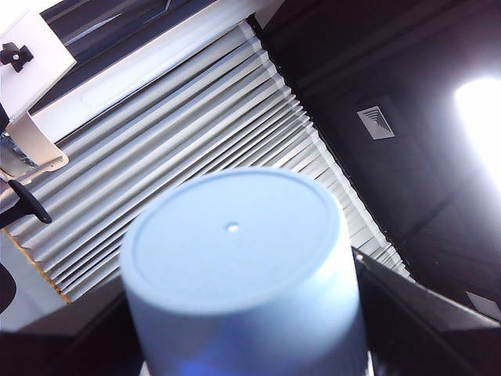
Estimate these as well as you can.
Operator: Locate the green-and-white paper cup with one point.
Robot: not in the image
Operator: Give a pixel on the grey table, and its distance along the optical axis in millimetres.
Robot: no grey table in view
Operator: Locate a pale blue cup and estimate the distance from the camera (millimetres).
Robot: (235, 251), 89 millimeters
